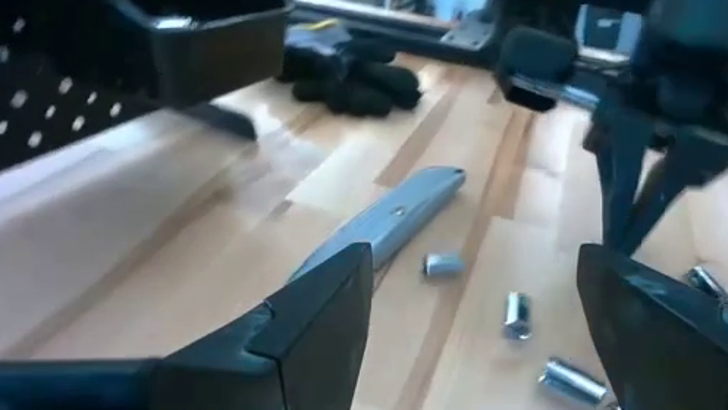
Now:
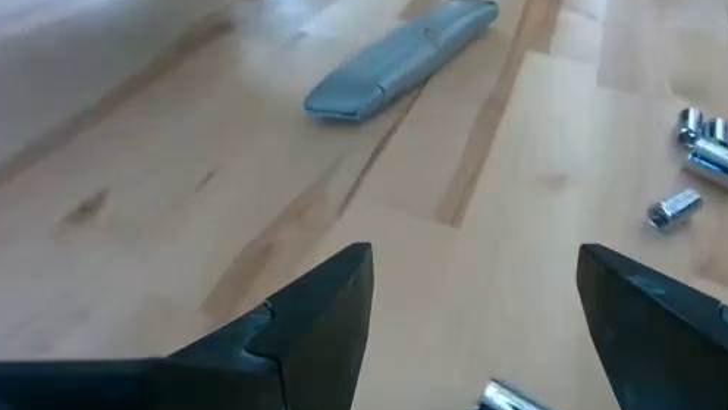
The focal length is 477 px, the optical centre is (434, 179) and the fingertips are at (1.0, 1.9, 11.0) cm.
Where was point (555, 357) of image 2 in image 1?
out of view
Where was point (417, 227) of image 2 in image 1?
out of view
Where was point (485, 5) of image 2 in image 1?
[454, 173]
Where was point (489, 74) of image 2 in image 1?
[455, 244]
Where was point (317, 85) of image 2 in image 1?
[302, 264]
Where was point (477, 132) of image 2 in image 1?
[438, 318]
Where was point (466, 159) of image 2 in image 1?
[426, 346]
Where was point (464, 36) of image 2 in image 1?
[434, 205]
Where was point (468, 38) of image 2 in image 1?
[438, 207]
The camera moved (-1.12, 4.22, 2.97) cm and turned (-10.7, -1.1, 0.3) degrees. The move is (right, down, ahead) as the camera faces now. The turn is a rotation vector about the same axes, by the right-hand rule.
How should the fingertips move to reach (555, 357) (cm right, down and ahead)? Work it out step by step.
Match in image 1: out of view, so can't triangulate
Depth ≈ 14.5 cm
Right of the camera = (x − centre x) × depth / focal length = (555 − 434) × 14.5 / 477 = 3.7 cm
Down from the camera = (y − centre y) × depth / focal length = (357 − 179) × 14.5 / 477 = 5.4 cm
Offset = (right, down, depth) − fingertips = (3.7, 5.4, 14.5) − (1.0, 1.9, 11.0) = (2.7, 3.5, 3.5) cm
Between the fingers? no
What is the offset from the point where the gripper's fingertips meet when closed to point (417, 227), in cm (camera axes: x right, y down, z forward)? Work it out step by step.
Match in image 1: out of view, so can't triangulate
Depth ≈ 17.8 cm
Right of the camera = (x − centre x) × depth / focal length = (417 − 434) × 17.8 / 477 = -0.6 cm
Down from the camera = (y − centre y) × depth / focal length = (227 − 179) × 17.8 / 477 = 1.8 cm
Offset = (right, down, depth) − fingertips = (-0.6, 1.8, 17.8) − (1.0, 1.9, 11.0) = (-1.6, -0.1, 6.8) cm
Between the fingers? no
